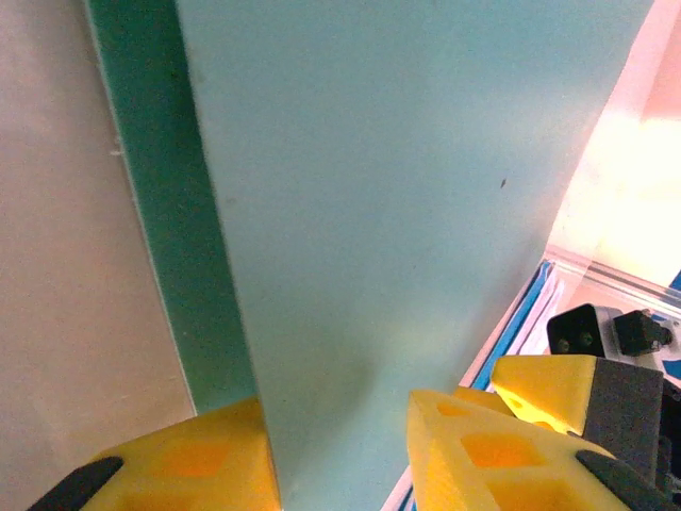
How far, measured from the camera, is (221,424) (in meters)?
0.075

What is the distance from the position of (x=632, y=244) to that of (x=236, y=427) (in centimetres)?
80.4

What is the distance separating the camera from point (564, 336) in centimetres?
26.2

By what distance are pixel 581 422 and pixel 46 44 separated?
0.621 feet

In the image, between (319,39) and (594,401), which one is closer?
(319,39)

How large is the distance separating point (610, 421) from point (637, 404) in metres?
0.018

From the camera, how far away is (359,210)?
0.085m

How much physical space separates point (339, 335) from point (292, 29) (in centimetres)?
6.4

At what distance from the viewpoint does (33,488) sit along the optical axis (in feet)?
0.222

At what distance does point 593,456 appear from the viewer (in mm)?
62

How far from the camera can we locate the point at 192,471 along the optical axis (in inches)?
2.43

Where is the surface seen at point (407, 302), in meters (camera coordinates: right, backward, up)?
(0.020, -0.130, -0.015)

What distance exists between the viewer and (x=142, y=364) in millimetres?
75

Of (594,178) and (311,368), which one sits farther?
(594,178)

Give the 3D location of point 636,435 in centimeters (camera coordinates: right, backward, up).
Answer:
(11.6, -16.2, -7.1)

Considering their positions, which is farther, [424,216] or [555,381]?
[555,381]

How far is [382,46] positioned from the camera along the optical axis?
0.073 metres
